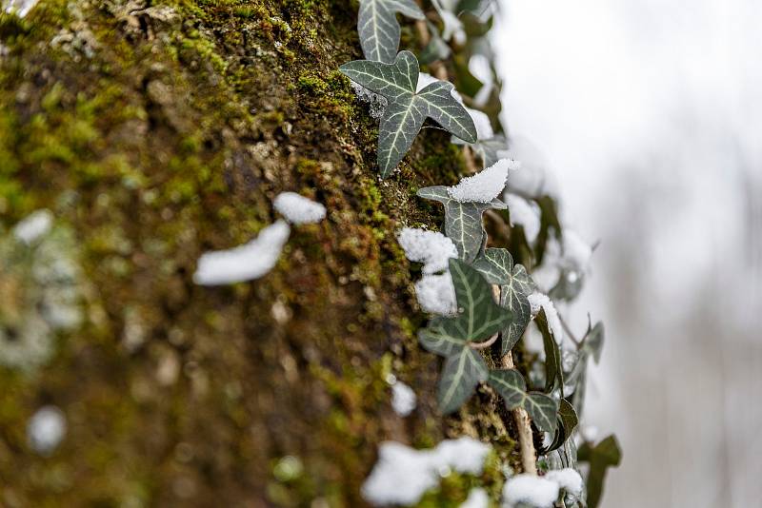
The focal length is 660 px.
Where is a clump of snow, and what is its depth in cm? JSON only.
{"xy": [243, 258], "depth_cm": 19.8}
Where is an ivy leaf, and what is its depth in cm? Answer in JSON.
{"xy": [408, 106], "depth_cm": 26.0}
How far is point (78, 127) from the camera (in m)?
0.201
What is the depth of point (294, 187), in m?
0.223
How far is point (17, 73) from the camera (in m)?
0.216
